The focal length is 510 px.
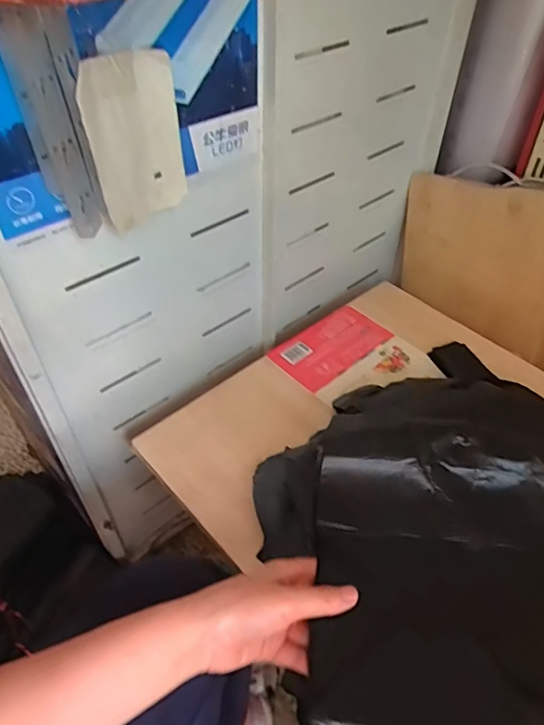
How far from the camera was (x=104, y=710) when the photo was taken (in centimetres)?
33.8

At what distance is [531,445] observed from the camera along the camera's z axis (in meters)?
0.545

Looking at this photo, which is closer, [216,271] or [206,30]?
[206,30]

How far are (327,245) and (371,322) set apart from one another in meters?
0.137

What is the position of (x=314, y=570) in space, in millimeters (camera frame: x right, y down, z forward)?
(35, 171, 423)

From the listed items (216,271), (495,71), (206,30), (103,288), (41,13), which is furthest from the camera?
(495,71)

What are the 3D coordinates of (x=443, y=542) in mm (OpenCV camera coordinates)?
(156, 163, 468)

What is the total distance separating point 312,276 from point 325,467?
0.384 m

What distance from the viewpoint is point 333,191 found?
0.734m

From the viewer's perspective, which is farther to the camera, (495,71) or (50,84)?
(495,71)

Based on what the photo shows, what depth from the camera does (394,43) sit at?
0.654 metres

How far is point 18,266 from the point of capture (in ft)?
1.547

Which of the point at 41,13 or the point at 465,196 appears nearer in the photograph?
the point at 41,13

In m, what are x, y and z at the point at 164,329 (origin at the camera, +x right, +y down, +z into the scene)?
(-0.138, -0.042, 0.657)

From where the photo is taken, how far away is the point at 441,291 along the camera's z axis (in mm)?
835

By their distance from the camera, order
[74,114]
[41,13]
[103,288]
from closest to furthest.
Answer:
1. [41,13]
2. [74,114]
3. [103,288]

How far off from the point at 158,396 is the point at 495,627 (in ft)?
1.591

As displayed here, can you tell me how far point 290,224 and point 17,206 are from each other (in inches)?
14.16

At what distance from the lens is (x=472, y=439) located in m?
0.529

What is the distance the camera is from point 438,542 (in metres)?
0.468

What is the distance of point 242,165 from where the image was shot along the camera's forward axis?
0.595 meters

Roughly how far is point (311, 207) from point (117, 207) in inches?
12.30

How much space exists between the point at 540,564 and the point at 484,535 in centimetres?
5.0
